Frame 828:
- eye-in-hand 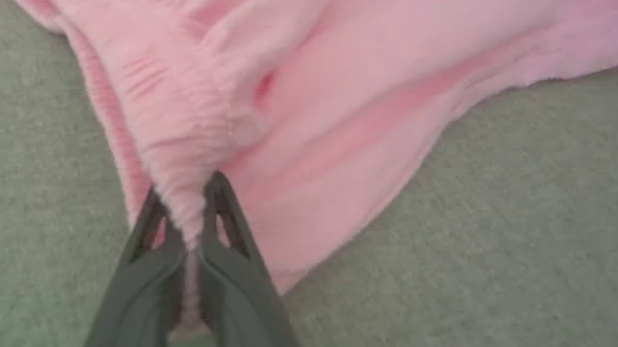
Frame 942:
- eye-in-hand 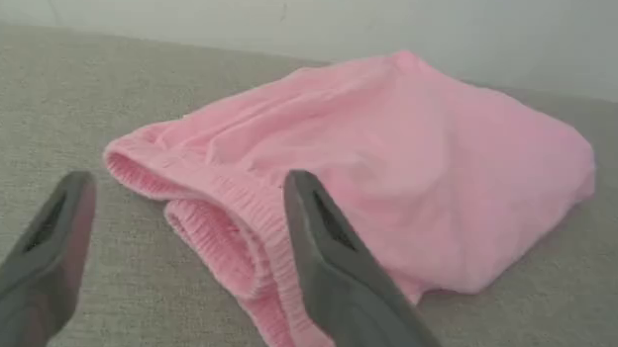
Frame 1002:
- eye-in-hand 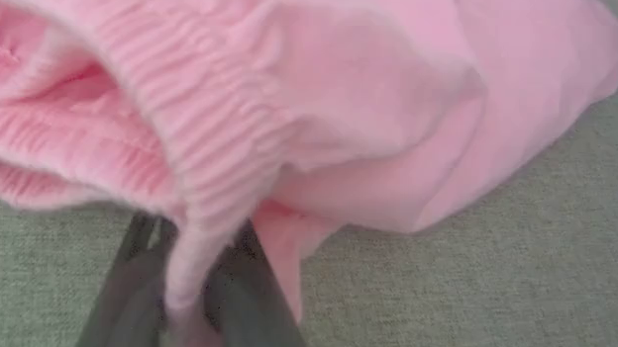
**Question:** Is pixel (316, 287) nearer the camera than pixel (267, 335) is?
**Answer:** no

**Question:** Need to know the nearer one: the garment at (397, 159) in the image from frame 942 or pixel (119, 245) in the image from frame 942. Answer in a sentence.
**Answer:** Between the garment at (397, 159) in the image from frame 942 and pixel (119, 245) in the image from frame 942, the one closer to the camera is pixel (119, 245) in the image from frame 942.

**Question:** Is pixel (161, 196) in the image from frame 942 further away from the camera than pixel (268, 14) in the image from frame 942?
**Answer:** no

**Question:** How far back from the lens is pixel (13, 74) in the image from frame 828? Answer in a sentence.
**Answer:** Pixel (13, 74) in the image from frame 828 is at a depth of 6.0 inches.

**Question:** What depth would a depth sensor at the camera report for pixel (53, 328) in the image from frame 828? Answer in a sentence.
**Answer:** The distance from the camera to pixel (53, 328) in the image from frame 828 comes out to 4.2 inches.

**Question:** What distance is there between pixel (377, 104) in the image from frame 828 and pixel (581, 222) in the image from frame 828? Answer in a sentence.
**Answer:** The direct distance between pixel (377, 104) in the image from frame 828 and pixel (581, 222) in the image from frame 828 works out to 3.0 inches.

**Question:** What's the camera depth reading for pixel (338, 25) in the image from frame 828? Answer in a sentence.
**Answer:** The depth of pixel (338, 25) in the image from frame 828 is 7.6 inches.

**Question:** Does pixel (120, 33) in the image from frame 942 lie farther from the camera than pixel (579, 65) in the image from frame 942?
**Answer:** no

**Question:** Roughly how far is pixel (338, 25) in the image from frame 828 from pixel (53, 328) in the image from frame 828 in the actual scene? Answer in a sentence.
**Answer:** Taking depth into account, pixel (338, 25) in the image from frame 828 and pixel (53, 328) in the image from frame 828 are 5.7 inches apart.

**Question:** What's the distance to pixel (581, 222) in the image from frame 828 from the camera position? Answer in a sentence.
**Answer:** Along the camera's viewing axis, pixel (581, 222) in the image from frame 828 is 7.2 inches out.

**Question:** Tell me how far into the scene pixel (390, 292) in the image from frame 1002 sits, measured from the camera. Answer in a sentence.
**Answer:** The z-distance from the camera to pixel (390, 292) in the image from frame 1002 is 6.3 inches.

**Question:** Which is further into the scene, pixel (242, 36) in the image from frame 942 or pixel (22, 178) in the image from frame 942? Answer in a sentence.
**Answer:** Of pixel (242, 36) in the image from frame 942 and pixel (22, 178) in the image from frame 942, the one sitting further away is pixel (242, 36) in the image from frame 942.

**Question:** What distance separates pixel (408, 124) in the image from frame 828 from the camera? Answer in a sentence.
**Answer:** The scene depth at pixel (408, 124) in the image from frame 828 is 7.2 inches.

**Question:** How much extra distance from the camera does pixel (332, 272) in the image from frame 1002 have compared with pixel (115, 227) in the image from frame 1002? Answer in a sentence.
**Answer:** Taking pixel (115, 227) in the image from frame 1002 as the reference, pixel (332, 272) in the image from frame 1002 is farther away by 1.0 inches.

